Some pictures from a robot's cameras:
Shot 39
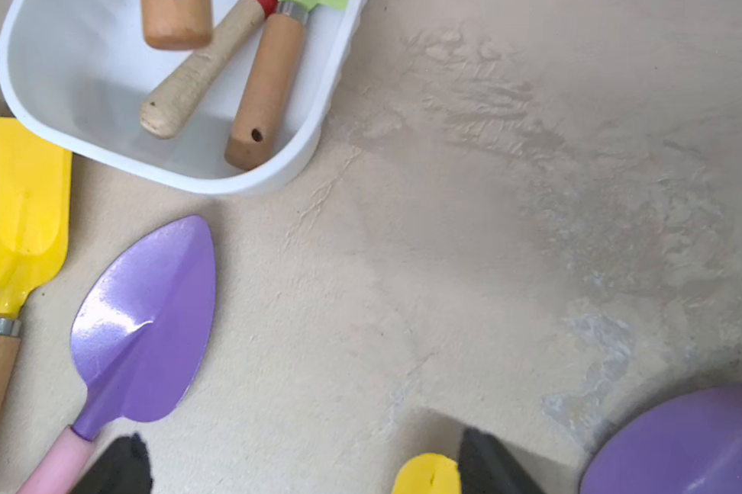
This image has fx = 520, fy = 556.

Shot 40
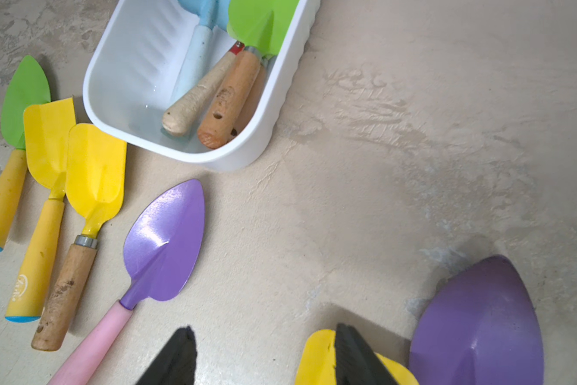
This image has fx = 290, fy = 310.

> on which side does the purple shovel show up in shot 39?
right
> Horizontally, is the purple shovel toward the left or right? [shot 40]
left
